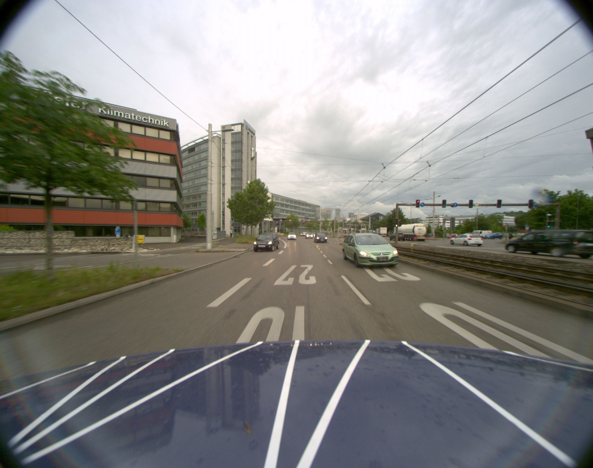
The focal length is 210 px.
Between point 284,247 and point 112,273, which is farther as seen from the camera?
point 284,247

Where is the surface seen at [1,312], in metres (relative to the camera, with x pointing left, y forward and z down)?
(5.82, 4.10, 1.50)

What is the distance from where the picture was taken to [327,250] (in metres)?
19.6

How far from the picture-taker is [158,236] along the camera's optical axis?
34.6 meters

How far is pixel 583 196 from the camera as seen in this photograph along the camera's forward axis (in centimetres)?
3824

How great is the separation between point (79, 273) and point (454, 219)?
73735 mm

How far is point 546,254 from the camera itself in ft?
46.1

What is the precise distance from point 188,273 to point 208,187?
1093cm

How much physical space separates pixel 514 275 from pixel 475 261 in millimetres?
4480

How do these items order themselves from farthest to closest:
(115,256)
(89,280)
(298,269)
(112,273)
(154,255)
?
(154,255) > (115,256) > (298,269) > (112,273) > (89,280)

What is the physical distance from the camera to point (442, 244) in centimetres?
2930

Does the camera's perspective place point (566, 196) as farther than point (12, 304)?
Yes

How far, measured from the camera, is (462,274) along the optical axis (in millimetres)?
9038

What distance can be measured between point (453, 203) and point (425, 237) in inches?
492

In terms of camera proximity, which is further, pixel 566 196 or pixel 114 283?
pixel 566 196

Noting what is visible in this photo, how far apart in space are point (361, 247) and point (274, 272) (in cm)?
430

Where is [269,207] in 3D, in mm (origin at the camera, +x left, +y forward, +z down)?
(4798, 35520, -4893)

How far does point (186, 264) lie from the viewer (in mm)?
11420

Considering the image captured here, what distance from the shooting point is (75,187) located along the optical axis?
17.1 ft

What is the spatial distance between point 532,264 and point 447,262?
349 cm

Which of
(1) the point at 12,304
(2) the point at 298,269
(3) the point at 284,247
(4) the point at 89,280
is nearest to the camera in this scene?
(1) the point at 12,304

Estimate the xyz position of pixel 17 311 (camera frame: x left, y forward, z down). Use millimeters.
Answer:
(5745, 4268, 1532)

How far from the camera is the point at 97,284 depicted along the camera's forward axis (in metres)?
6.18
